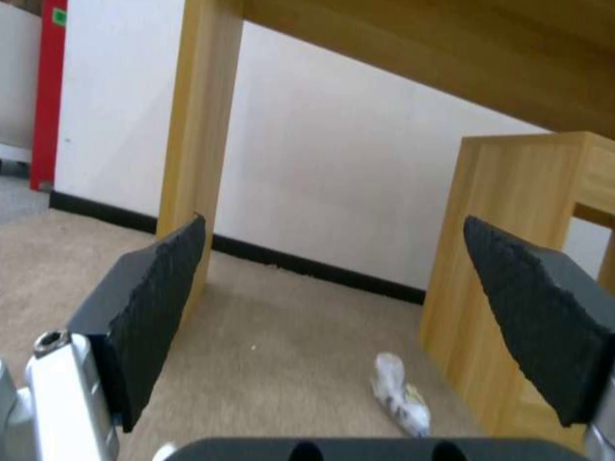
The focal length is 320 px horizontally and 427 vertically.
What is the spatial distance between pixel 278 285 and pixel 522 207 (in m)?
0.694

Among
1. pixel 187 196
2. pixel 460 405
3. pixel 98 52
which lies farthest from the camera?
pixel 98 52

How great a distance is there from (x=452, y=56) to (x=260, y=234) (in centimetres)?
74.8

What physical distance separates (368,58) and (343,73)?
26.5cm

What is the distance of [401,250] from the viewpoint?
1.246 metres

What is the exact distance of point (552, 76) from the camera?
85.6 centimetres

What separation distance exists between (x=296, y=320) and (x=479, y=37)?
2.288 feet

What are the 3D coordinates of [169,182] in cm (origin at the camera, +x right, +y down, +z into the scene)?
(-22.3, -5.7, 50.9)

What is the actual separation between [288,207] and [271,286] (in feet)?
0.848

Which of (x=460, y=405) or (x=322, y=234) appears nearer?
(x=460, y=405)

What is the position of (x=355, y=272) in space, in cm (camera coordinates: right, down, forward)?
(18.1, 12.2, 123.1)

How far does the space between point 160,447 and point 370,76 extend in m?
1.040

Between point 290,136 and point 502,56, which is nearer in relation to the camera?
point 502,56

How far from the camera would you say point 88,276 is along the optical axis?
767 mm

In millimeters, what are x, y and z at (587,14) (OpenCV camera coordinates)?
(566, -329, 634)

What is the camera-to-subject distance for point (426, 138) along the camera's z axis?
1.196 meters

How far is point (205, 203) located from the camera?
2.406 feet

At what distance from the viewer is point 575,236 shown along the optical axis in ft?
4.205

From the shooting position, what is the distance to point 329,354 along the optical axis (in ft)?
2.513

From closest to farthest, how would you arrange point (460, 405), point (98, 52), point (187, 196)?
point (187, 196), point (460, 405), point (98, 52)

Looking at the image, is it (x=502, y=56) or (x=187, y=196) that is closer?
(x=187, y=196)

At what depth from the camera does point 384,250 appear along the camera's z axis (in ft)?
4.063

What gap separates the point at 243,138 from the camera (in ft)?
3.711
